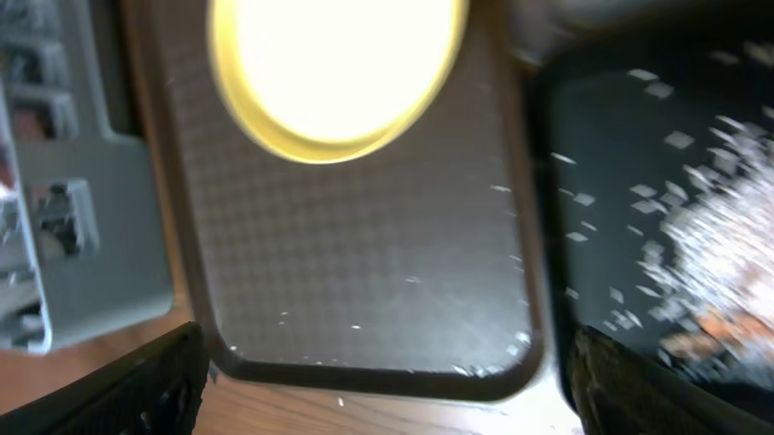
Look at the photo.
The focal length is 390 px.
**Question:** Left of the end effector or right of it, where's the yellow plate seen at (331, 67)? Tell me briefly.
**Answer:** Going by the photo, left.

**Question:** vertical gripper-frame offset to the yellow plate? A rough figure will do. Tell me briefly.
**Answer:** Estimate: 5 cm up.

